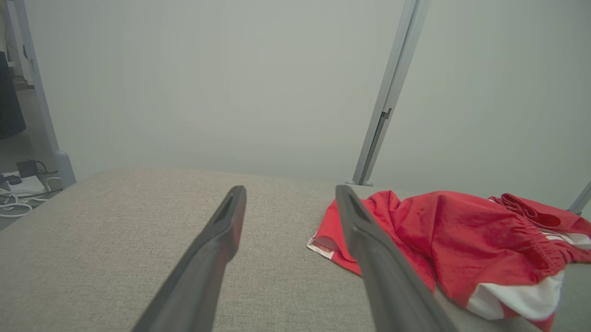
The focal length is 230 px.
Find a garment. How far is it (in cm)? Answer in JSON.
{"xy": [473, 243], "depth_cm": 24.1}
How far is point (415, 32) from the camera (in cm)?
61.1
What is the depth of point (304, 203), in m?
0.372
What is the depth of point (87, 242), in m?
0.241
